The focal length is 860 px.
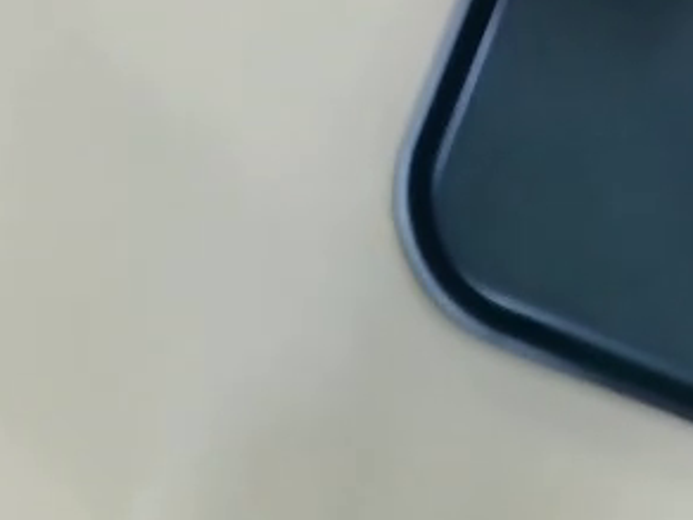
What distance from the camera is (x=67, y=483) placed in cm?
33.9

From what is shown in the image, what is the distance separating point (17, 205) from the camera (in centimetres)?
33.9

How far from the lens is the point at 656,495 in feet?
1.045

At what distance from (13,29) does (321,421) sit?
0.677 feet

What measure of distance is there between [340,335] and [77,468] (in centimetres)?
12.3

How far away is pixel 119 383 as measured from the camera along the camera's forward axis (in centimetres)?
33.6

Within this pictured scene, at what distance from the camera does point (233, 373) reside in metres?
0.332

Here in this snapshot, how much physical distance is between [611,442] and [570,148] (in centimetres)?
11.4

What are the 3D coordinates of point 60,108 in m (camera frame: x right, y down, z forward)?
(-0.116, -0.062, 0.337)

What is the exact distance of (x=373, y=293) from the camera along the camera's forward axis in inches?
12.89

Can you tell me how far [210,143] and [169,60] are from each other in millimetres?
38

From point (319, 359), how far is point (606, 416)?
0.113 m

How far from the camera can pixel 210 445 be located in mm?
333

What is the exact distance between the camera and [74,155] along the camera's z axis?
0.337 m

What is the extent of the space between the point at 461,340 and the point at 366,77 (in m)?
0.106

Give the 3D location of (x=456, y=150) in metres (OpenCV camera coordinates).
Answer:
(0.041, -0.041, 0.322)

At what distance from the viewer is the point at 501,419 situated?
0.324m

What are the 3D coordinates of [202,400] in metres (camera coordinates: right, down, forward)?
(-0.056, 0.055, 0.333)
